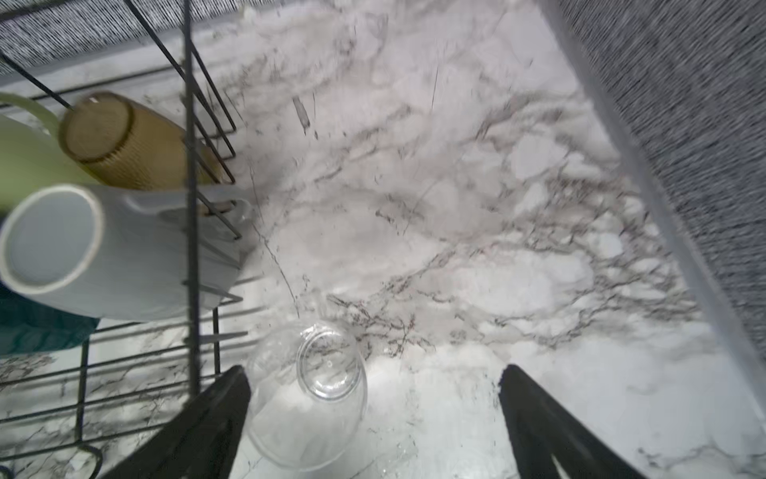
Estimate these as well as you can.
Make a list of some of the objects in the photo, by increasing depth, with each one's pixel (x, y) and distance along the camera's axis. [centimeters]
white mug: [94, 251], 12.8 cm
clear glass cup: [308, 382], 22.4 cm

